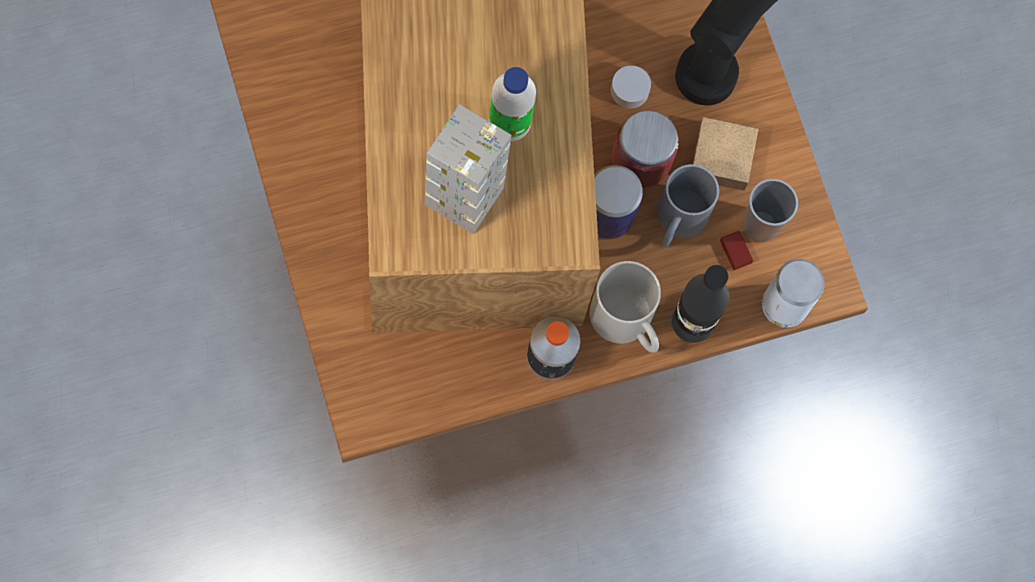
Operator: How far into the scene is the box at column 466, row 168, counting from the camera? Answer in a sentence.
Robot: The box at column 466, row 168 lies at roughly 2.50 meters from the camera.
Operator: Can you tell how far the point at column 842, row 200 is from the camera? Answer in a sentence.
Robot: The point at column 842, row 200 sits 3.69 meters from the camera.
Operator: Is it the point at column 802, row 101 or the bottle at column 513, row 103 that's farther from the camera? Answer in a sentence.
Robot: Given the point at column 802, row 101 and the bottle at column 513, row 103, the farther one from the lens is the point at column 802, row 101.
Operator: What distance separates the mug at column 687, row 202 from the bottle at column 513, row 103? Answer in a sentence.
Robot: The segment joining the mug at column 687, row 202 and the bottle at column 513, row 103 has a length of 0.48 meters.
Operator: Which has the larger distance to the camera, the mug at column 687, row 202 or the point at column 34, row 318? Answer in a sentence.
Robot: Looking at the mug at column 687, row 202 and the point at column 34, row 318, the one further back is the point at column 34, row 318.
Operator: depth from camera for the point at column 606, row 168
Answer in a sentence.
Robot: Seen from the camera, the point at column 606, row 168 lies at a depth of 2.90 meters.
